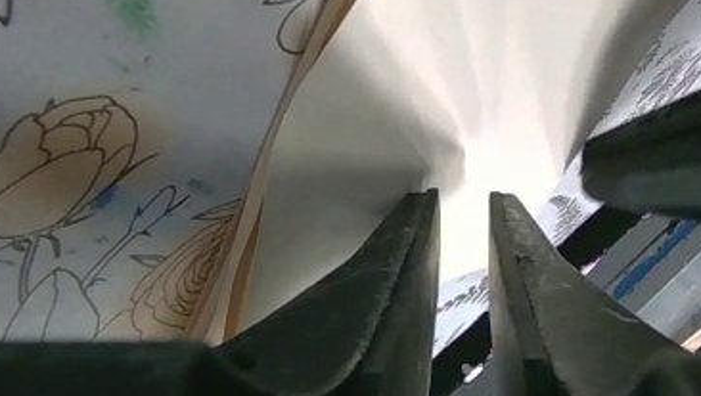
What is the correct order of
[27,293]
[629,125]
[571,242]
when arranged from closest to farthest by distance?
[27,293] → [629,125] → [571,242]

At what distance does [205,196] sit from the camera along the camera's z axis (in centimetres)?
11.1

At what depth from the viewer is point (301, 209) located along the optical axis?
0.416 ft

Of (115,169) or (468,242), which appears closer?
(115,169)

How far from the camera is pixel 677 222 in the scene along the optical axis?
0.31 metres

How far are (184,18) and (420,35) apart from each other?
0.04 meters

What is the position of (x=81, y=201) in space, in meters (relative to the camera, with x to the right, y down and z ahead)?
(-0.030, 0.000, 0.097)

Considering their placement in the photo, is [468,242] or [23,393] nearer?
[23,393]

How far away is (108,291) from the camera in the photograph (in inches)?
4.46

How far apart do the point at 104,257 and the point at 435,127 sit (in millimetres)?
54

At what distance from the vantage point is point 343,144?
121mm

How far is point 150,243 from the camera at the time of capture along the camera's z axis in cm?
11.1

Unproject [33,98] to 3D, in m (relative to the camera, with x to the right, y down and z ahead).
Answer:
(-0.030, -0.010, 0.082)

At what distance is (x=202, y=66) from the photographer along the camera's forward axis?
0.303 ft

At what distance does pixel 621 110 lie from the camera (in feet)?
0.61

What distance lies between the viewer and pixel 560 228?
22.2 cm

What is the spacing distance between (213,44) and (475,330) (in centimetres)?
18.8

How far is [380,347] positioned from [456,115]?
6.2 cm

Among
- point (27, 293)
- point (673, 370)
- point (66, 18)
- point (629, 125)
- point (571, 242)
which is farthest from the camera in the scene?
point (571, 242)

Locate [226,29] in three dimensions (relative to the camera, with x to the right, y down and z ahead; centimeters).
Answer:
(-1.3, -1.8, 9.1)

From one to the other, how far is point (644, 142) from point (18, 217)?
0.12m

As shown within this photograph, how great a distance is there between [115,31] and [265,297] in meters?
0.07
